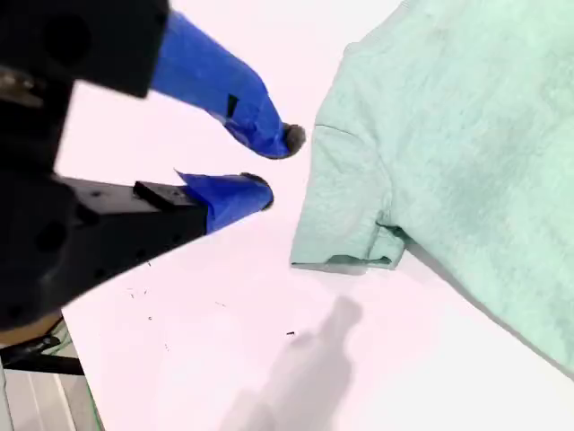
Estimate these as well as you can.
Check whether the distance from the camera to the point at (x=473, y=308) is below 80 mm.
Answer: Nope.
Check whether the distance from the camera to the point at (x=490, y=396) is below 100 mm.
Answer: Nope.
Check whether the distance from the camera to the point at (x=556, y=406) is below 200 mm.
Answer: Yep.
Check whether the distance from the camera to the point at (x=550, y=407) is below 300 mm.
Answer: Yep.
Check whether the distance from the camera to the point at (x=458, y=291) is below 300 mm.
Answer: Yep.
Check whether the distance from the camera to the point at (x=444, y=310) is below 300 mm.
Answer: Yep.
